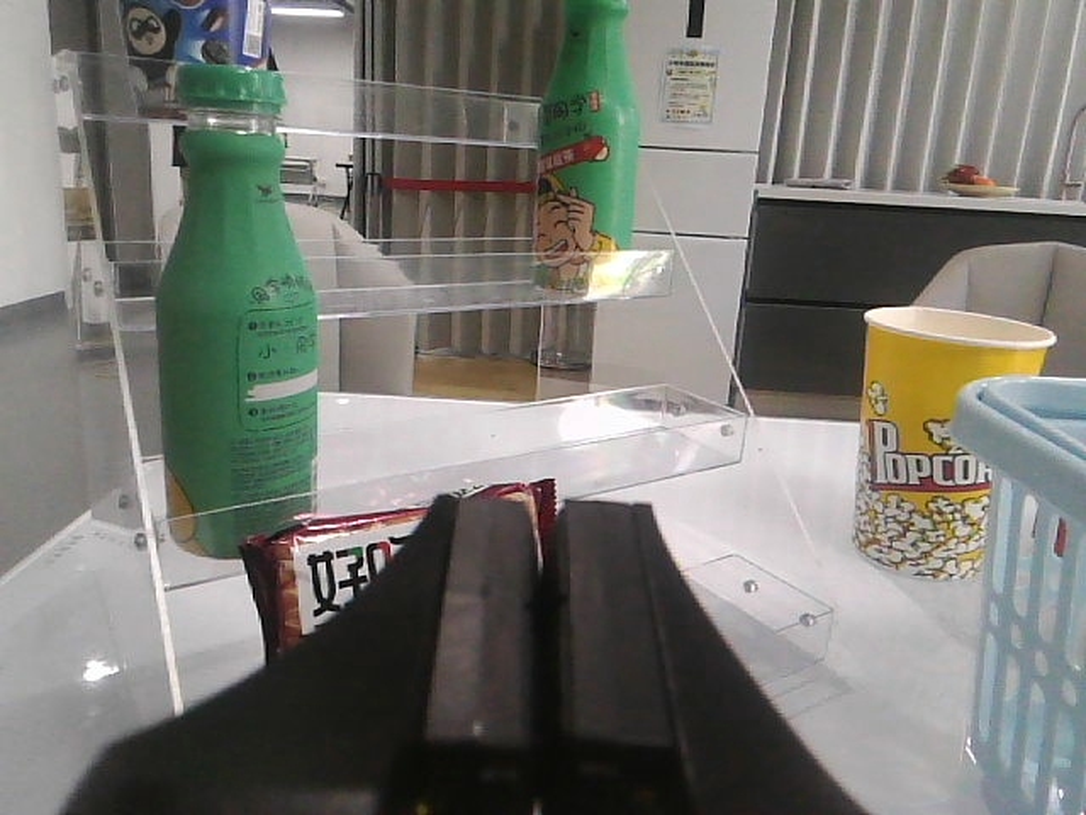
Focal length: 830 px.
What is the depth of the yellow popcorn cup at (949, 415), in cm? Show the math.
Actual size ≈ 19.9 cm
Edges: (930, 578), (962, 312)
Apparent size = √((962 - 930)² + (578 - 312)²) = 268 px
Depth = focal length · actual size / apparent size = 830 · 19.9 / 268 = 61.6 cm
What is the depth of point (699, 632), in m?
0.085
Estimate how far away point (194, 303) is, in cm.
33.5
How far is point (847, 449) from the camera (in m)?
0.859
